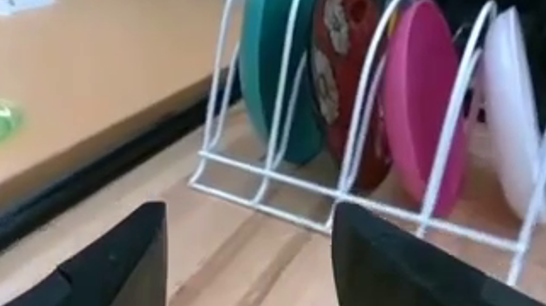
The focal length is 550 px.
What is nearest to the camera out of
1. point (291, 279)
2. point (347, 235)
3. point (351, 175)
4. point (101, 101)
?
point (347, 235)

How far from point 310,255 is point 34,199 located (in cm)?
25.1

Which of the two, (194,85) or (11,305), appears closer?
(11,305)

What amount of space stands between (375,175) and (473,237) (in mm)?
116

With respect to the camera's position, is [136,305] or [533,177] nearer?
[136,305]

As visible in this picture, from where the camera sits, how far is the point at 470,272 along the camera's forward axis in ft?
0.26

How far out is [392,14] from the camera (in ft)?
1.69

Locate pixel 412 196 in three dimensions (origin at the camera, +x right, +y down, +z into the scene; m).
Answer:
(0.133, 0.042, 0.568)

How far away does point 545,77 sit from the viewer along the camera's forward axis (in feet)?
2.32

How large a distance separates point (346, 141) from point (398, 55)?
96mm

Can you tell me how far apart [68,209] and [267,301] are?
0.20 m

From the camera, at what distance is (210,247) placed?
47.1 centimetres

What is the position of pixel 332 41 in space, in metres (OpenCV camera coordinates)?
(0.056, -0.109, 0.552)

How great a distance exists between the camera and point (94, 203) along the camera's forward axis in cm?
50.6

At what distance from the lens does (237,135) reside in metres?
0.65

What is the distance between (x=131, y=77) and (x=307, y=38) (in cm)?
39.2

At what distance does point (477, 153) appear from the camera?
0.69m

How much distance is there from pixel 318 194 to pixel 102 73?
45.1 centimetres

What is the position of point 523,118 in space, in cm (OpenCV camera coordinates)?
(20.3, -2.9, 49.0)

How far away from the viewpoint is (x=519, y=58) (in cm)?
49.9

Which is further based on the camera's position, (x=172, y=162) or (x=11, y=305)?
(x=172, y=162)

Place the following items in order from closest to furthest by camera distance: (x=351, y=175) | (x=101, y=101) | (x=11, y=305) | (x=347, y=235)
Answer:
(x=11, y=305) → (x=347, y=235) → (x=351, y=175) → (x=101, y=101)

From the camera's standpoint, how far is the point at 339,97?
21.46 inches
